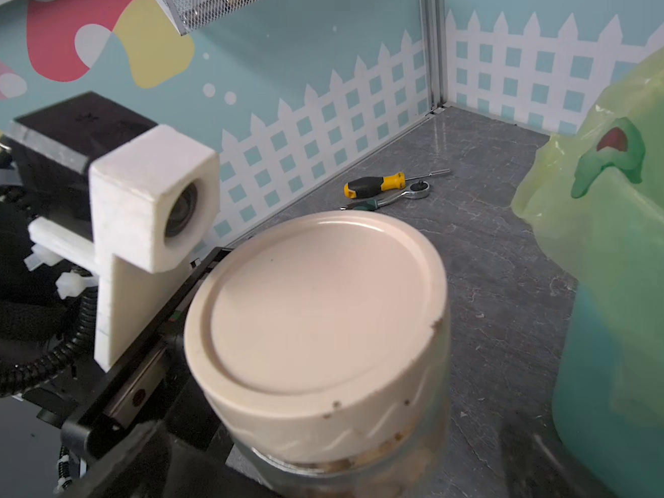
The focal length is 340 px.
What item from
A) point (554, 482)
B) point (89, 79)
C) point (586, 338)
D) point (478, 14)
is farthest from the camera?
point (478, 14)

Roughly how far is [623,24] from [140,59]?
0.690 meters

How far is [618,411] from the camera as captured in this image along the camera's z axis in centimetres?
17.9

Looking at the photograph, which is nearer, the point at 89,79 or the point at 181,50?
the point at 89,79

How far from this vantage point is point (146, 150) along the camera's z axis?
0.094 meters

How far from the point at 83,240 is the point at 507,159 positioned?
623 mm

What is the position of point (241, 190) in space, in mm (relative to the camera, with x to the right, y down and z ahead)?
(-185, -112, 691)

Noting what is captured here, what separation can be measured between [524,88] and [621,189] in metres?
0.612

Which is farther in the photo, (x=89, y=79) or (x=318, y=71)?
(x=318, y=71)

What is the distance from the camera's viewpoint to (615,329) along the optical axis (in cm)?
17.8

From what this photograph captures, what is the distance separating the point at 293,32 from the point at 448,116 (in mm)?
353

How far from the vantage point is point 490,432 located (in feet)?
1.060

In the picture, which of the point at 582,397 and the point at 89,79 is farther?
the point at 89,79

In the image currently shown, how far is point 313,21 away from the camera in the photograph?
61.1 cm

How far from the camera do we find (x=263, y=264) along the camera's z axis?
119 mm

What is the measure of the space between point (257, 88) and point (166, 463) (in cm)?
62.1

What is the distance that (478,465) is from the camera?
0.308 m

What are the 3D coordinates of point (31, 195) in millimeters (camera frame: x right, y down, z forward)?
(-89, -15, 98)

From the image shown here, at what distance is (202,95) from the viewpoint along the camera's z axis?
574 mm

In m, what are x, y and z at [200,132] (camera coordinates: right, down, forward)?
(-0.234, -0.193, 0.600)

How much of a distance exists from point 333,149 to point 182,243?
0.681m

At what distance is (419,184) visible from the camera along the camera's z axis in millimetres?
580

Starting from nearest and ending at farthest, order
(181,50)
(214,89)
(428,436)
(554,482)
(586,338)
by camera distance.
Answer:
(554,482)
(428,436)
(586,338)
(181,50)
(214,89)
